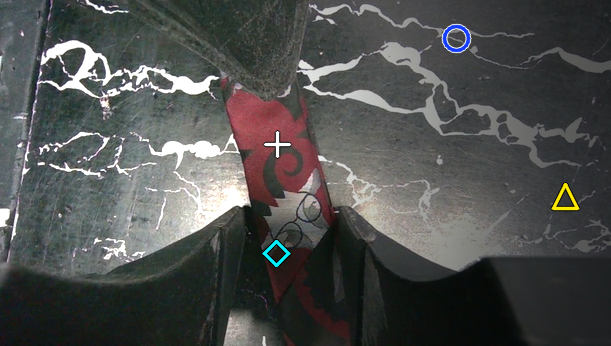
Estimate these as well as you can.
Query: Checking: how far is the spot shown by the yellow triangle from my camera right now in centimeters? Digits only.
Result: 15
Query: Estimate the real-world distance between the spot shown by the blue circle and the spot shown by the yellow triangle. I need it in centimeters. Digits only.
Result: 10
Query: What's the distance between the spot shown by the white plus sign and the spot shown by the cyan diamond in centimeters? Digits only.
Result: 5
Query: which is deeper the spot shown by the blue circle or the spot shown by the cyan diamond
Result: spot shown by the blue circle
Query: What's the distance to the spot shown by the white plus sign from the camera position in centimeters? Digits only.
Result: 14
